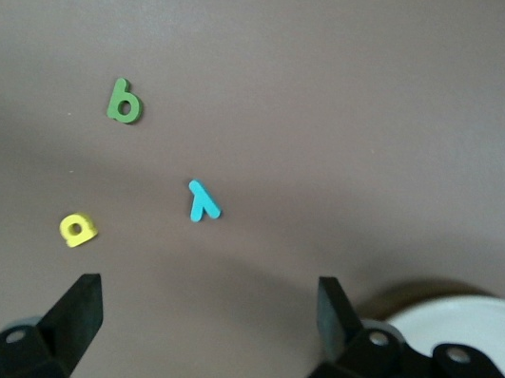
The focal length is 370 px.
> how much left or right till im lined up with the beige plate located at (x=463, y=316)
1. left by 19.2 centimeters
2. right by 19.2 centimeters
2
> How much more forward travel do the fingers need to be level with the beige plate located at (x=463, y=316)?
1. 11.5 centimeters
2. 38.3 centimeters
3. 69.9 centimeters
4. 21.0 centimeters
1
